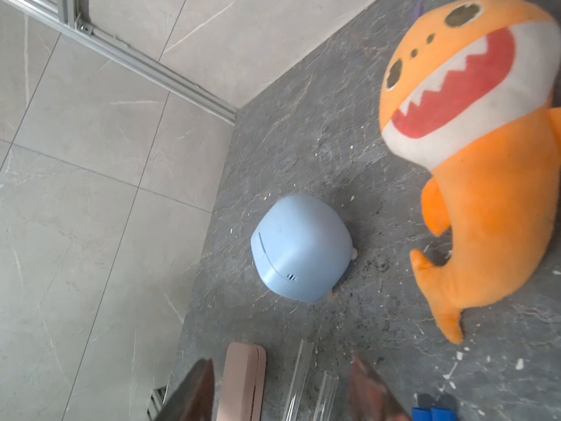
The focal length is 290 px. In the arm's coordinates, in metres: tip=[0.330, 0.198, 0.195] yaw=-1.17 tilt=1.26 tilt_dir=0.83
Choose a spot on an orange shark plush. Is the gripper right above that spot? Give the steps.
Orange shark plush: at (471, 121)
Spot straight below the gripper: (509, 394)
Gap right in the picture ≈ 0.058 m (as if seen from straight overhead; perspective puts the point's pixel left of the landing spot)
Gap up in the picture ≈ 0.132 m
Picture right, in the arm's axes = (cos(yaw), sin(yaw)) = (cos(-1.17), sin(-1.17)) = (0.390, -0.921)
Picture up, in the arm's axes = (-sin(yaw), cos(yaw)) = (0.921, 0.390)
Move = gap right × picture right + gap up × picture up = 0.058 × (0.390, -0.921) + 0.132 × (0.921, 0.390) = (0.144, -0.002) m
New position = tip + move = (0.330, 0.198) + (0.144, -0.002) = (0.474, 0.196) m
Length of the move = √(0.144² + (-0.002)²) = 0.144 m
Lined up (within 0.02 m)? 0.144 ≥ 0.02, so no
